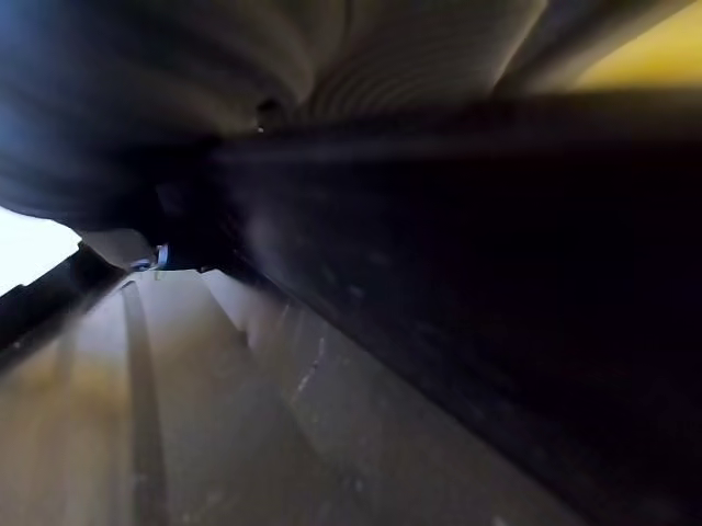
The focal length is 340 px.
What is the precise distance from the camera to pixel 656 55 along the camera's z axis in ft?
0.38

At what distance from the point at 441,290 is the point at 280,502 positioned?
5.1cm

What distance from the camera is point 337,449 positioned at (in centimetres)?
6.9

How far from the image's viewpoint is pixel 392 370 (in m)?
0.07

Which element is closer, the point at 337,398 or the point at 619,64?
the point at 337,398

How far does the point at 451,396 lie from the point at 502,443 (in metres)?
0.01

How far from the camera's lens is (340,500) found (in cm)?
6.3

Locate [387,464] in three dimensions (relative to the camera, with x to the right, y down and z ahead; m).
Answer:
(0.010, 0.034, 0.064)

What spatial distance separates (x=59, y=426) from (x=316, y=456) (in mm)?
75

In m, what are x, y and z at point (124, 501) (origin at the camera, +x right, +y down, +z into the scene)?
(-0.045, 0.048, 0.075)

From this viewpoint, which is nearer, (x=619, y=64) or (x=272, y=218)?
(x=272, y=218)

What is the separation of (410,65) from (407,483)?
0.258 feet

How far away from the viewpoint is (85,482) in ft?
0.26

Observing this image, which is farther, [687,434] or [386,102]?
[386,102]

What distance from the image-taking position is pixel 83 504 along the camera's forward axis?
0.07 meters

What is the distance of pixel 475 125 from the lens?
34 mm

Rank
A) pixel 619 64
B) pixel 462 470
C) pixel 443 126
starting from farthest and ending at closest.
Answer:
pixel 619 64 → pixel 462 470 → pixel 443 126

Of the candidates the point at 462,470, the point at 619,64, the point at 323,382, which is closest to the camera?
the point at 462,470

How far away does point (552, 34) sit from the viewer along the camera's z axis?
0.09 m

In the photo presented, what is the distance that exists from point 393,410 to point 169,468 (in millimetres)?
52

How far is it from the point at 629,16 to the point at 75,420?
0.20 metres

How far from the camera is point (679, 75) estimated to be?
0.379 feet

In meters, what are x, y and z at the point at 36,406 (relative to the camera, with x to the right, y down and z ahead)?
(-0.088, 0.037, 0.102)
